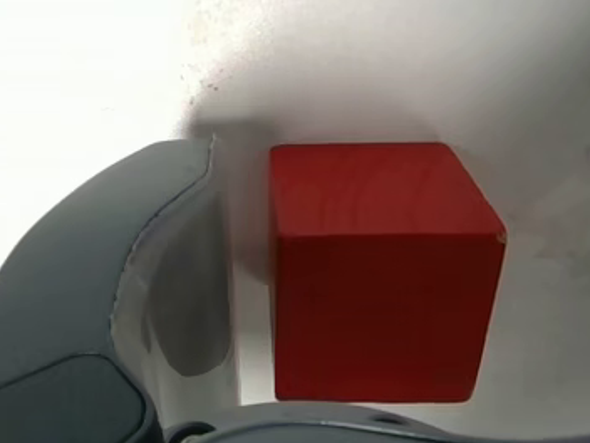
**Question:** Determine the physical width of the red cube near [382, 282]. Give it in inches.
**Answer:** Around 1.6 in

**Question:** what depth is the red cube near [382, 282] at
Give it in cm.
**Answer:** Around 11.9 cm

